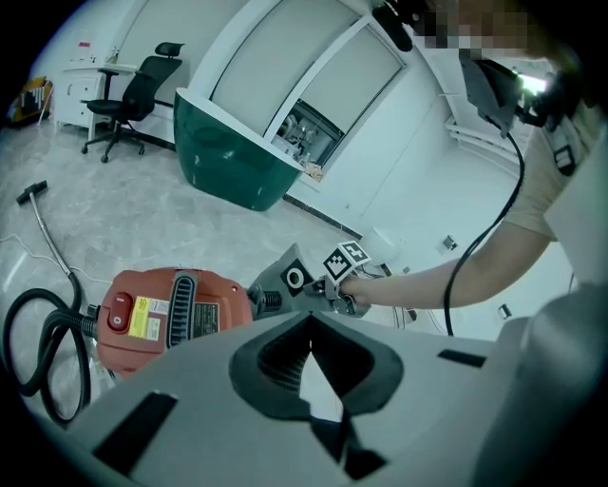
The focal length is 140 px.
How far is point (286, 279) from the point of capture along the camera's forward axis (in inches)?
17.52

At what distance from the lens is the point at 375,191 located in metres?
2.007

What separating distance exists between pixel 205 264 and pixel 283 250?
574 mm

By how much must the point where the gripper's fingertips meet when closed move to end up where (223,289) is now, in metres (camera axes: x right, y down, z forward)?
(-0.153, 0.031, 0.118)

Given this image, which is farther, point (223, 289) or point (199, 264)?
point (199, 264)

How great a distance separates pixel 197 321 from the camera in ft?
0.541

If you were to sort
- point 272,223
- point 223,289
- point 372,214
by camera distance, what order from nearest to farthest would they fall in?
point 223,289 < point 272,223 < point 372,214

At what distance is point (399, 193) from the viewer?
2066 millimetres

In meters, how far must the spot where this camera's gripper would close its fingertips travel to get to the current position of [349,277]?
0.215

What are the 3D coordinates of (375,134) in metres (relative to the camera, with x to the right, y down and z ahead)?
(0.875, -1.350, 1.466)

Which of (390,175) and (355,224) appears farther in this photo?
(355,224)

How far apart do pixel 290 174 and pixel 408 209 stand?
6.764ft

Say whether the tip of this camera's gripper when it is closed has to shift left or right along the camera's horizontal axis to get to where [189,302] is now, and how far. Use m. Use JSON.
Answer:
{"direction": "left", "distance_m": 0.163}

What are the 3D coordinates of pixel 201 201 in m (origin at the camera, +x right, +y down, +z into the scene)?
(-0.785, -0.307, 0.929)

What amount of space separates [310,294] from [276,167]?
36.79 inches

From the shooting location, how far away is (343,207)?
211.4 cm

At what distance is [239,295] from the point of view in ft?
0.780

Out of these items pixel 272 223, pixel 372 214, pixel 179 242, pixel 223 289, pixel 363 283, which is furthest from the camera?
pixel 372 214

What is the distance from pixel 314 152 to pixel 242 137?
1.201 metres

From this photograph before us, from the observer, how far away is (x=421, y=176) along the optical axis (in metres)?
1.902

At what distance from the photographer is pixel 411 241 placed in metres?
1.910

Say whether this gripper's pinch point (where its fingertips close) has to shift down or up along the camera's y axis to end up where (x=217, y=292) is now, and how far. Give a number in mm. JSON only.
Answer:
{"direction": "down", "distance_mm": 33}

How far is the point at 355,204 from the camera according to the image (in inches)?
83.40

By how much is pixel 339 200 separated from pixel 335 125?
39.75 inches

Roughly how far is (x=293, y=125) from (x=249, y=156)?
1.024 metres

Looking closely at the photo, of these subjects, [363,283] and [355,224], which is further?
[355,224]

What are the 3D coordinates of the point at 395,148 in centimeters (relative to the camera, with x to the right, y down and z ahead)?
(123.7, -128.7, 160.3)
